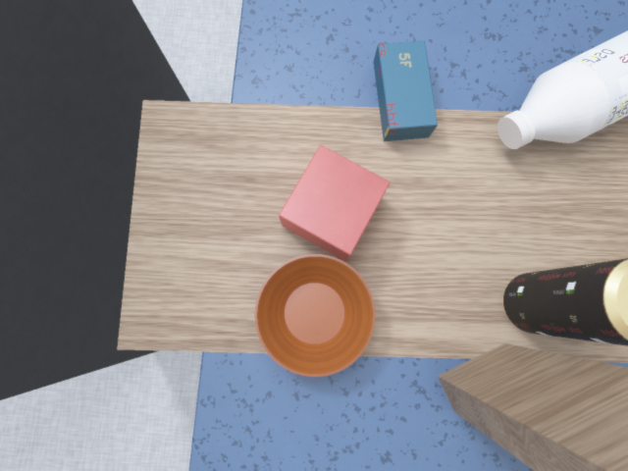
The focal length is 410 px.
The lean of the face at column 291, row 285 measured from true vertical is 39°.
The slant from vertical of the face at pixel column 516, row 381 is 0°.
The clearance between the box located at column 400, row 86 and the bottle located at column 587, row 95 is 5 centimeters.
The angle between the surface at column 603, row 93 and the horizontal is 19°.
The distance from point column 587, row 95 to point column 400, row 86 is 15 centimeters.
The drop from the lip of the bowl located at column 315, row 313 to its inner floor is 3 centimeters.
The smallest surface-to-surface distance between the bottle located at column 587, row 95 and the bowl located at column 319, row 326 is 18 centimeters.
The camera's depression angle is 80°.
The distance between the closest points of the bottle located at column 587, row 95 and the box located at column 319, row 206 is 12 centimeters.
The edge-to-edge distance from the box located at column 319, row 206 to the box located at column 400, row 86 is 5 centimeters.
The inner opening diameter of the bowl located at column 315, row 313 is 9 centimeters.
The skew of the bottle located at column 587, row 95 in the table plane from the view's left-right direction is 28°.
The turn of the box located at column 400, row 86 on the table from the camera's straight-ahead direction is 10°.
